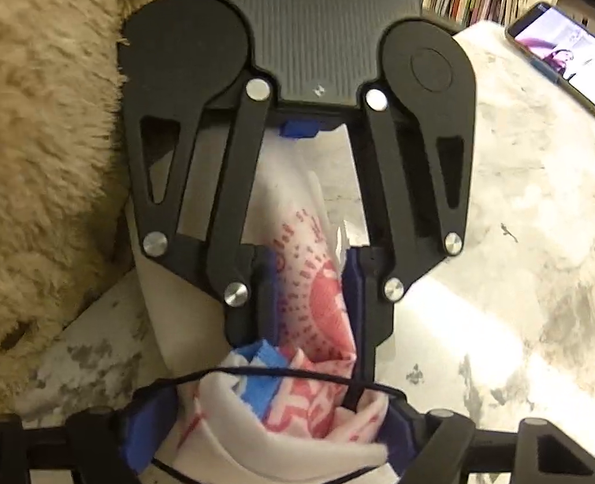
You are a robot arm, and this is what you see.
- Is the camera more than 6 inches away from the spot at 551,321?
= yes
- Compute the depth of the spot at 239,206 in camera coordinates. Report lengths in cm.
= 13.3
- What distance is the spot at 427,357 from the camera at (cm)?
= 23.6
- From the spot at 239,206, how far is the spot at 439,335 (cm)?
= 16.6
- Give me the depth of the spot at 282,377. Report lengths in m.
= 0.120
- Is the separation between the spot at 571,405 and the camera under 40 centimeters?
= yes
